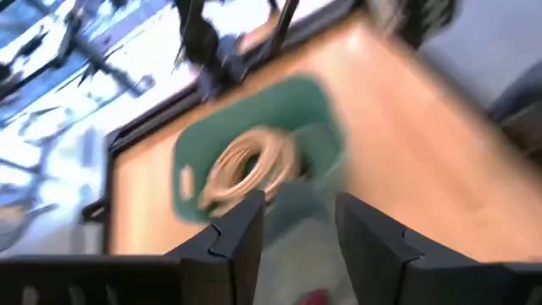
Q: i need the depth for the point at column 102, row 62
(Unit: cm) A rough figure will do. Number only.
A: 207
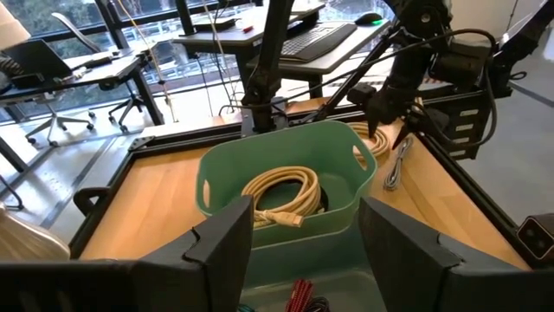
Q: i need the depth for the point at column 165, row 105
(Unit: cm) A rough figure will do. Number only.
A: 295
